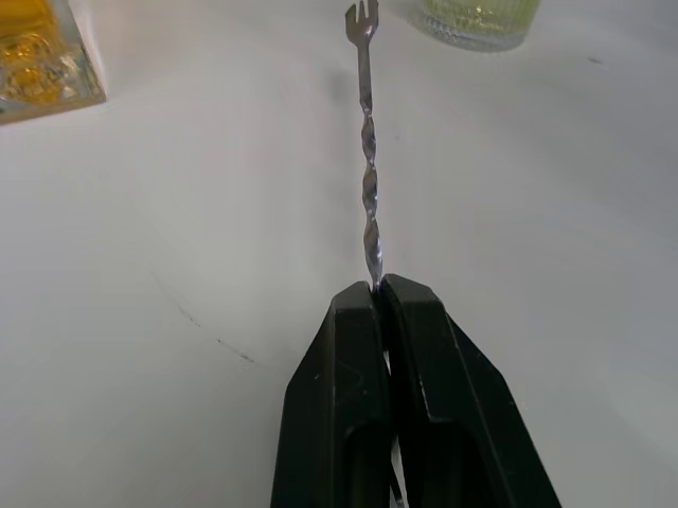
What distance separates pixel x=424, y=22 from the camera (cm)? 24.2
From where this photo was taken, how far away is pixel x=411, y=40 (cm)? 23.4
Distance from pixel x=168, y=261 to pixel x=398, y=289 (cm)? 8.2
